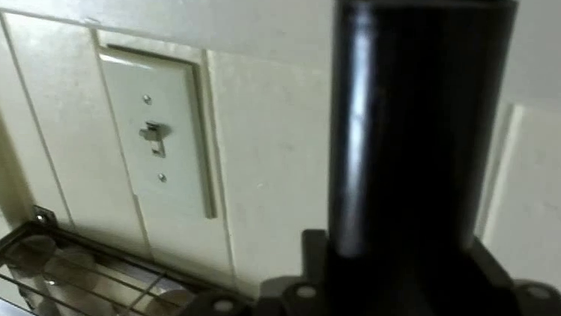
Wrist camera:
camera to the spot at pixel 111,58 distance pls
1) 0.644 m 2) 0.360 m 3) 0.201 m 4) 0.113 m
2
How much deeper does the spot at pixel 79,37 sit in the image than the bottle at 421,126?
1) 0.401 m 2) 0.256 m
2
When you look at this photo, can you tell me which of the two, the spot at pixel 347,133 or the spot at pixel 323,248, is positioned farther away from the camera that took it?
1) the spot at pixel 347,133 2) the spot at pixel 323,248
2
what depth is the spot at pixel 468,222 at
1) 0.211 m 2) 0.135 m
2
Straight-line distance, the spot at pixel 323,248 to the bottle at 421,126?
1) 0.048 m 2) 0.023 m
1
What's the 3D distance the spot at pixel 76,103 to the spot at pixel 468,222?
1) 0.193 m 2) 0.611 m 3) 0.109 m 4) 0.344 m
4
